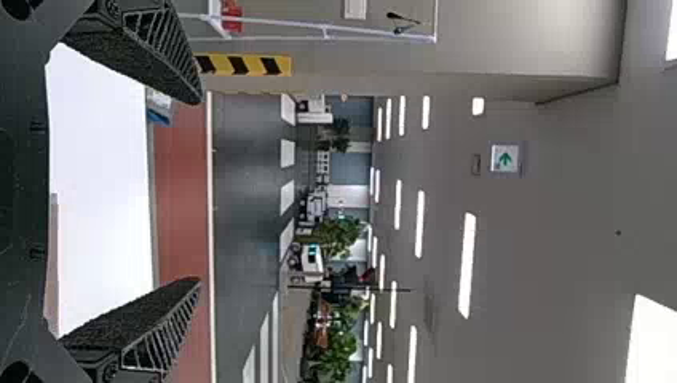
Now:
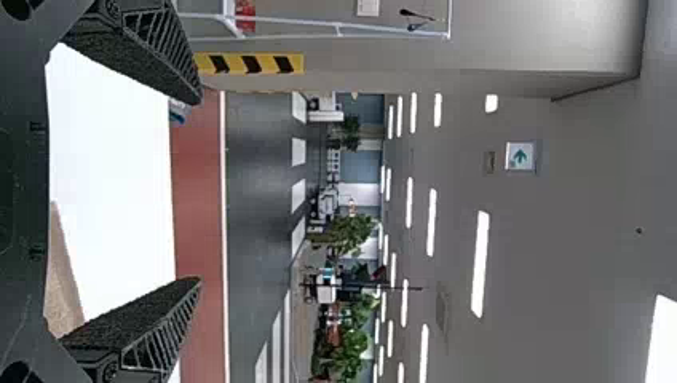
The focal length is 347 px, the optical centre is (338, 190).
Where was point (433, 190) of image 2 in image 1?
[421, 192]
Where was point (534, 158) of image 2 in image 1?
[518, 161]
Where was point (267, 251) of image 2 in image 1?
[255, 252]
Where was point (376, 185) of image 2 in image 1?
[365, 187]
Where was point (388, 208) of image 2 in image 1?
[377, 210]
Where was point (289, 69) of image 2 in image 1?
[277, 71]
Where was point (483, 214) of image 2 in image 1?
[469, 216]
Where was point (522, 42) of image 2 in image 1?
[507, 46]
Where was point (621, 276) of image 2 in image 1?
[603, 277]
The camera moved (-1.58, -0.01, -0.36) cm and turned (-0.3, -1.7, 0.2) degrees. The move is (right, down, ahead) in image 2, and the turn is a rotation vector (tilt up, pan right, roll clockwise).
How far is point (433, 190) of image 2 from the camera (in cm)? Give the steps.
In image 1: (421, 192)
Lens distortion: small
Without the rotation = (421, 192) rotated by (0.3, 1.7, -0.2) degrees = (432, 190)
Parallax in x = 432 − 433 = -1 px, too small to triangulate
Depth ≈ 650.4 cm
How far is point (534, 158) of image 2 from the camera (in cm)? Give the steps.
In image 1: (518, 161)
Lens distortion: small
Without the rotation = (518, 161) rotated by (0.3, 1.7, -0.2) degrees = (531, 158)
Parallax in x = 531 − 534 = -3 px, too small to triangulate
Depth ≈ 288.6 cm
